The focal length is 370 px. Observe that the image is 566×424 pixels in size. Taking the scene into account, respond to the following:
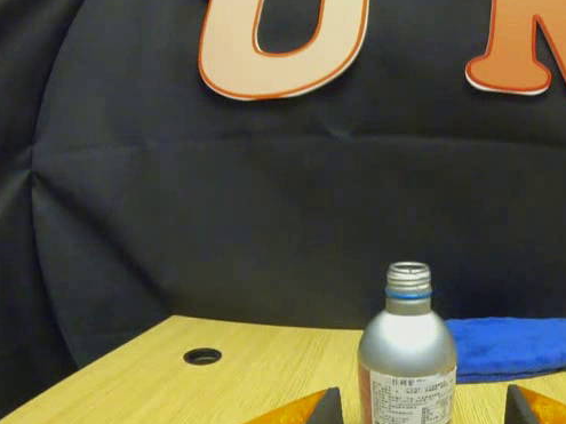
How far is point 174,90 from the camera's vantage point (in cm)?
54.8

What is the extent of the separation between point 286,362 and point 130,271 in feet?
1.157

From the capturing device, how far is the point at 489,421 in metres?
0.244

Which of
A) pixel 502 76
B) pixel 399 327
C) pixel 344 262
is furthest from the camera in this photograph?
pixel 344 262

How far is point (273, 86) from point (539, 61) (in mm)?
358

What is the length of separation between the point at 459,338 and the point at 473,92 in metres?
0.360

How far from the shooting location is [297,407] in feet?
0.436

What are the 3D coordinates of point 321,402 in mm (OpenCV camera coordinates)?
(10, 89, 134)

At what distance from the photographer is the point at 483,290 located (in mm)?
436

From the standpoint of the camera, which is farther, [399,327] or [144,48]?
[144,48]

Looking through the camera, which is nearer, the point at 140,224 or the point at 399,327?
the point at 399,327

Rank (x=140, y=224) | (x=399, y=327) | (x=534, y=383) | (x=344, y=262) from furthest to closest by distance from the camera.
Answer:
1. (x=140, y=224)
2. (x=344, y=262)
3. (x=534, y=383)
4. (x=399, y=327)

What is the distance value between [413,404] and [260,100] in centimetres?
45.6

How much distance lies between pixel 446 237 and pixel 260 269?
27.0 cm

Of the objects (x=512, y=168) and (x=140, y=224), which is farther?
(x=140, y=224)

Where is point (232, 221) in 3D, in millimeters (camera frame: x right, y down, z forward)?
(-75, 14, 535)

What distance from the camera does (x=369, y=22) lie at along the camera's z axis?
0.430 m

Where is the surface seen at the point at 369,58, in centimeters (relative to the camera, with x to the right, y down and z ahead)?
(9.7, -23.0, 43.6)

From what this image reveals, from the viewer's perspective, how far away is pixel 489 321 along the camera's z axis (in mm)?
418

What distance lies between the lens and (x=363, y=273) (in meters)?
0.485

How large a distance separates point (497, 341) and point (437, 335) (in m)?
0.275

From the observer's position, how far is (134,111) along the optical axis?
58.1 centimetres

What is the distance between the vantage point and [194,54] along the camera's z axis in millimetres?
531
